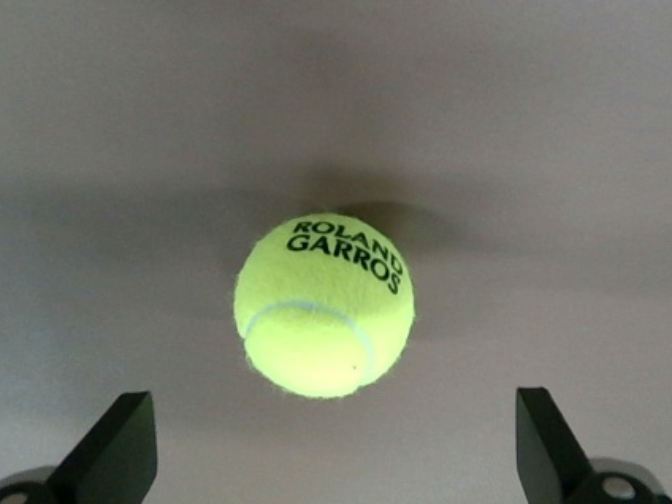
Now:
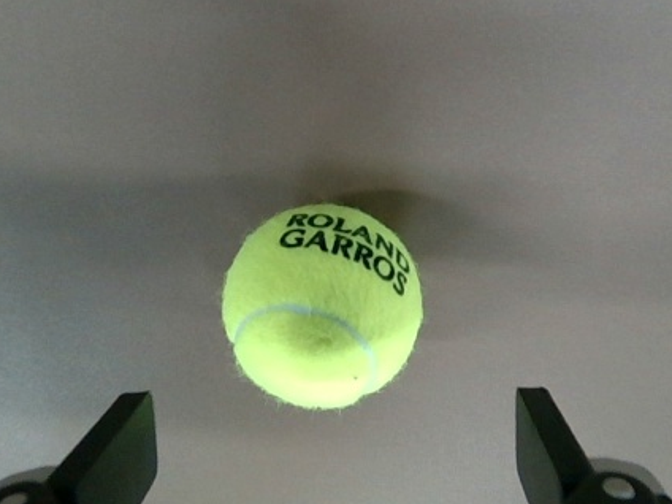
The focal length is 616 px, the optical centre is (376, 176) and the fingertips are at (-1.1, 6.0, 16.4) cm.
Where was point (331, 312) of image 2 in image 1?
[332, 308]
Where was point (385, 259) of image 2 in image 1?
[381, 261]
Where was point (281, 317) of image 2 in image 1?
[288, 312]
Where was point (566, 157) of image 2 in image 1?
[551, 169]
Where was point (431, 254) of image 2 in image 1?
[423, 259]
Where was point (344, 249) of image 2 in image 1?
[345, 252]
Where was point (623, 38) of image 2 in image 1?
[607, 60]
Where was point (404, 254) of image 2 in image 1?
[398, 258]
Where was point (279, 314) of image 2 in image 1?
[287, 310]
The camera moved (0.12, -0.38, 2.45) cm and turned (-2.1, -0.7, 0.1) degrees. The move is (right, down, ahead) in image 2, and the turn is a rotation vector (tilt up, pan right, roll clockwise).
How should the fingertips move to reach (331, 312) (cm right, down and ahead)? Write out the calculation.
In image 1: (332, 308)
Lens distortion: small
Corrected for the turn = (332, 308) rotated by (2.1, 0.7, -0.1) degrees = (340, 285)
Parallax in y = 285 - 312 = -27 px
Pixels from centre = 285 - 176 = 109 px
Depth = (focal length * move down - pixels from centre * move ahead) / parallax = (616 * (-0.38) - 109 * 2.45) / (-27) = (-234.08 - 267.05) / (-27) = -501.13 / (-27) = 18.6 cm
Right of the camera = (x - centre x) * depth / focal length = (331 - 376) * 18.6 / 616 = -1.4 cm
Down from the camera = (y - centre y) * depth / focal length = (312 - 176) * 18.6 / 616 = 4.1 cm
From the fingertips = (right, down, depth) - fingertips = (-1.4, 4.1, 18.6) - (-1.1, 6.0, 16.4) = (-0.3, -1.9, 2.2) cm
Between the fingers? no
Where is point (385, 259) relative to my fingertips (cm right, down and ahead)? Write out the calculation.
In image 1: (381, 261)
Lens distortion: small
Corrected for the turn = (381, 261) rotated by (2.1, 0.7, -0.1) degrees = (389, 238)
Parallax in y = 238 - 259 = -21 px
Pixels from centre = 238 - 176 = 62 px
Depth = (focal length * move down - pixels from centre * move ahead) / parallax = (616 * (-0.38) - 62 * 2.45) / (-21) = (-234.08 - 151.9) / (-21) = -385.98 / (-21) = 18.4 cm
Right of the camera = (x - centre x) * depth / focal length = (385 - 376) * 18.4 / 616 = 0.3 cm
Down from the camera = (y - centre y) * depth / focal length = (259 - 176) * 18.4 / 616 = 2.5 cm
From the fingertips = (right, down, depth) - fingertips = (0.3, 2.5, 18.4) - (-1.1, 6.0, 16.4) = (1.4, -3.5, 2.0) cm
Between the fingers? no
